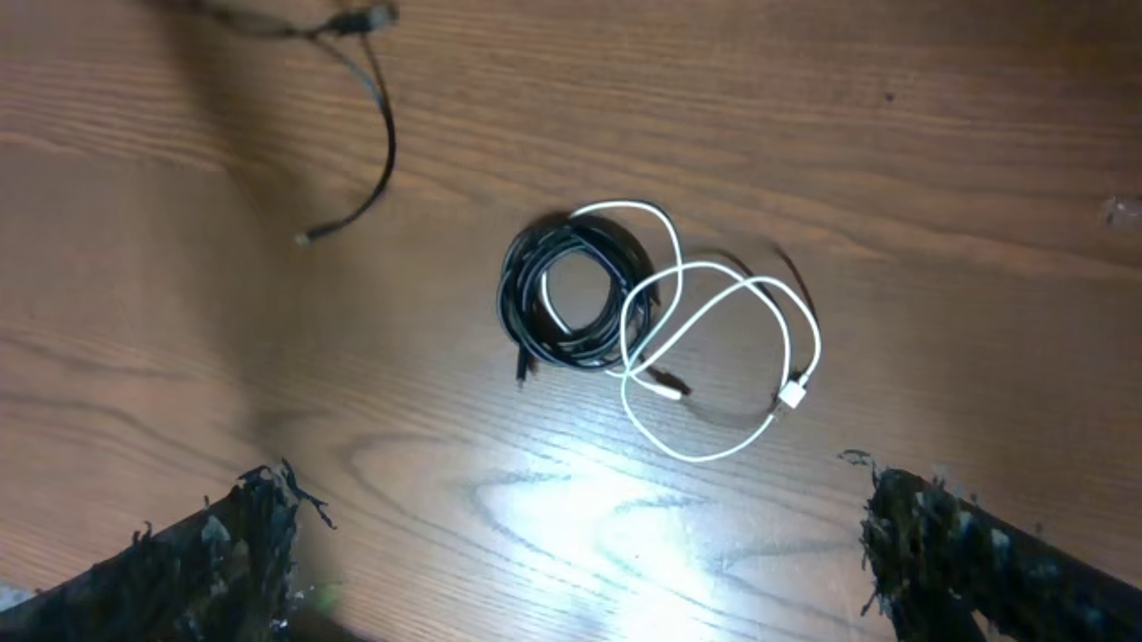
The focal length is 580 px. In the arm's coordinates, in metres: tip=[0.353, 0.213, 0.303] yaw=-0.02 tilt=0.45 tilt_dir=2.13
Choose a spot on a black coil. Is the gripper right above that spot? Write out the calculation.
Black coil: pixel (561, 238)
Where the gripper would land: (685, 347)
Error right in the image: about -0.082 m
Error up in the image: about 0.073 m
Image right, in the arm's axes = (cos(yaw), sin(yaw)) = (cos(-0.02), sin(-0.02)) = (1.000, -0.020)
Image up, in the arm's axes = (-sin(yaw), cos(yaw)) = (0.020, 1.000)
Move = error right * image right + error up * image up = -0.082 * (1.000, -0.020) + 0.073 * (0.020, 1.000) = (-0.081, 0.075) m
Target = tip + move = (0.353, 0.213) + (-0.081, 0.075) = (0.272, 0.288) m
Distance to move = sqrt((-0.081)^2 + 0.075^2) = 0.110 m
Lined up (within 0.02 m)? 0.110 >= 0.02, so no
